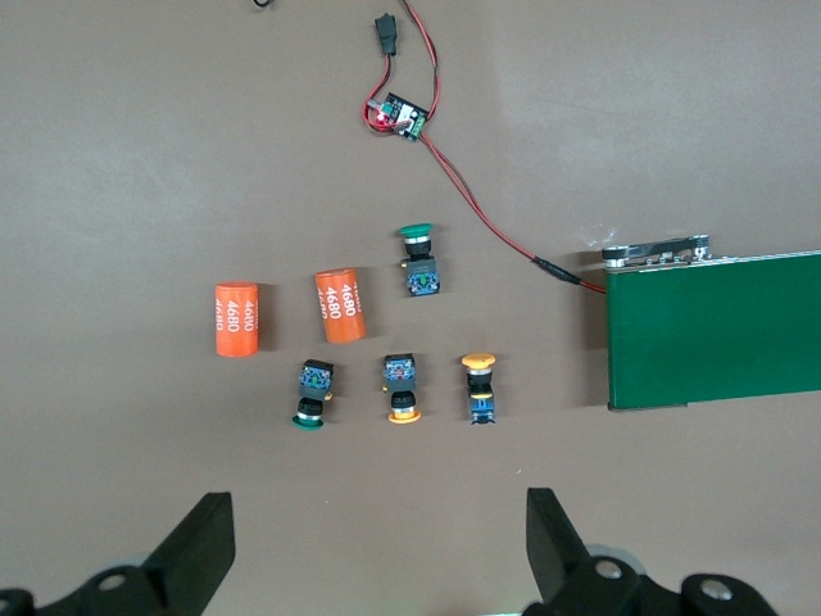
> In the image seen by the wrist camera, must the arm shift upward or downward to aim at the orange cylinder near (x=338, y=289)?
up
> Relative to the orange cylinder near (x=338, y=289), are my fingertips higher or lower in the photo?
lower
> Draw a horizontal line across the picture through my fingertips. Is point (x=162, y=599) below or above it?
below
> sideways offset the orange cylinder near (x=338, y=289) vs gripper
left 0.074 m
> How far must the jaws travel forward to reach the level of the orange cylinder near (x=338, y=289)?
0.389 m
